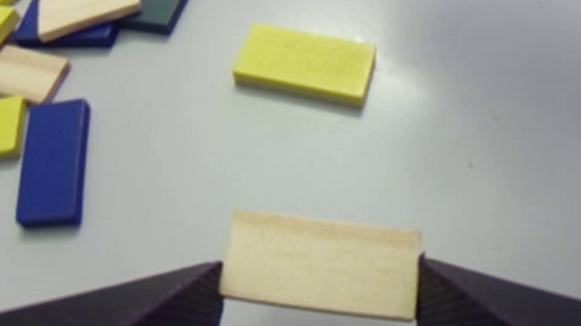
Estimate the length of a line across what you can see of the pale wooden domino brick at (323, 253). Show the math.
Real size ≈ 2.4 cm
Edges: (316, 310), (327, 221)
Size in pixels = √((327 - 316)² + (310 - 221)²) = 90 px
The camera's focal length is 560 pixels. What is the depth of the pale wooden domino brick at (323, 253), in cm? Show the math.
Distance from the camera = focal length · real size / size in pixels = 560 · 2.4 / 90 = 14.9 cm
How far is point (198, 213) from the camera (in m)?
0.157
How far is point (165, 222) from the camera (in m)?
0.156
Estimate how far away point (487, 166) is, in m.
0.161
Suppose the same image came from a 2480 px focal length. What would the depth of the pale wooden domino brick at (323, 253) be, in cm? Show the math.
Distance from the camera = focal length · real size / size in pixels = 2480 · 2.4 / 90 = 66.1 cm
